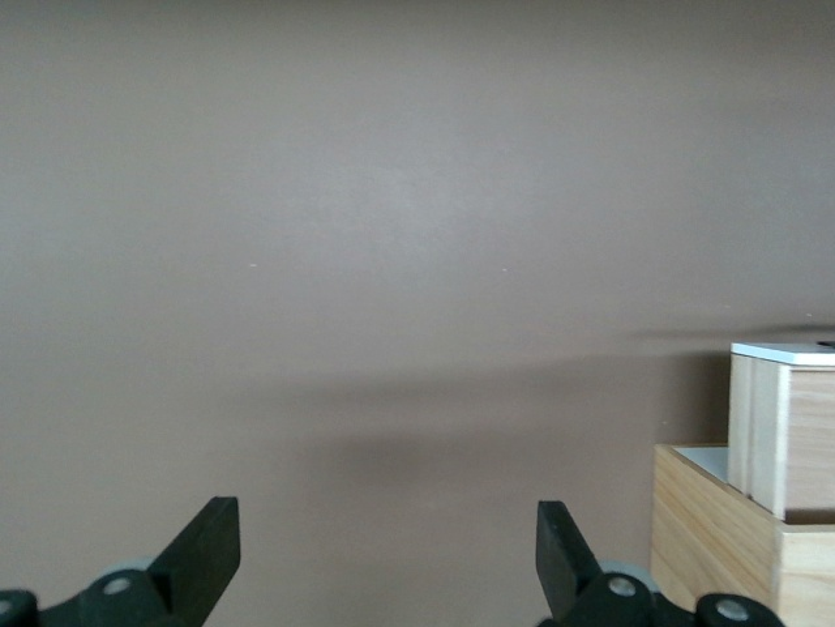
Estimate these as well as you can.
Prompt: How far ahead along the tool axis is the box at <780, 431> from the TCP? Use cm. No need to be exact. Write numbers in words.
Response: Twenty-four centimetres

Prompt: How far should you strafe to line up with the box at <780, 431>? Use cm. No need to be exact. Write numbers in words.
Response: Thirty centimetres to the right

